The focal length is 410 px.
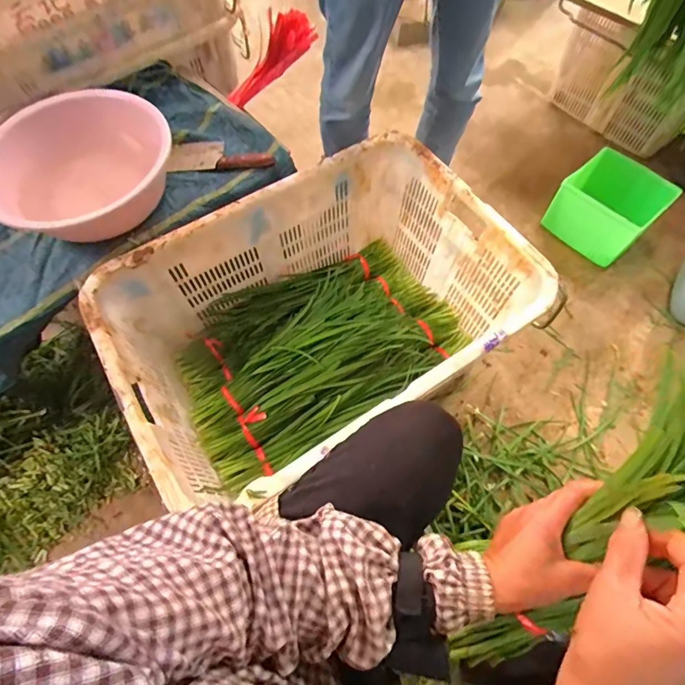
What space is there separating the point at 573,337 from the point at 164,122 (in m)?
1.016

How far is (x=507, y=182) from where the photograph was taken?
1.291 meters

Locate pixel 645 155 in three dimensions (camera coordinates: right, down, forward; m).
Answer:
(0.898, -0.554, 1.217)

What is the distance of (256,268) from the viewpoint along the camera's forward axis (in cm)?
88.2

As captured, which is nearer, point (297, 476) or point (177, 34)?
point (297, 476)

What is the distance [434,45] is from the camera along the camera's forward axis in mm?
778

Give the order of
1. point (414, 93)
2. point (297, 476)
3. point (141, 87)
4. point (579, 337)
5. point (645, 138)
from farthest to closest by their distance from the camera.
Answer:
point (414, 93)
point (645, 138)
point (579, 337)
point (141, 87)
point (297, 476)

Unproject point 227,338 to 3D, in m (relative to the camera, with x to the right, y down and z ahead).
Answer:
(-0.248, -0.009, 0.883)

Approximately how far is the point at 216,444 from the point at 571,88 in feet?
4.790

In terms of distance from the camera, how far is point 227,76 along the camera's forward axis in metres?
1.138

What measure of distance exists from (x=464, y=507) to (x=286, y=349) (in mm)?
481

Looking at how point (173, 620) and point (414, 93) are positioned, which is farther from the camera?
point (414, 93)

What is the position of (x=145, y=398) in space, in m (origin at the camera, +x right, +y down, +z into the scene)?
(-0.315, 0.089, 0.657)

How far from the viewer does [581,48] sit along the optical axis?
4.010 feet

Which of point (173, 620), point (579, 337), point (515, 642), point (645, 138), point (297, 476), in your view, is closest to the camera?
point (173, 620)

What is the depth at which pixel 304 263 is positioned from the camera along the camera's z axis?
0.962 metres

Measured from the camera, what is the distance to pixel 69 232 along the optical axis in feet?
2.264

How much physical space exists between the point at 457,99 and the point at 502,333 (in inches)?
20.64

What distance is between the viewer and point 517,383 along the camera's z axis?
98.0cm

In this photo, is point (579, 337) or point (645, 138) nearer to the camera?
point (579, 337)

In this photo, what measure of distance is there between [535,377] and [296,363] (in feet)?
1.918

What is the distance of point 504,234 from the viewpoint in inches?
27.75

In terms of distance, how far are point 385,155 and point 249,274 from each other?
0.373 m
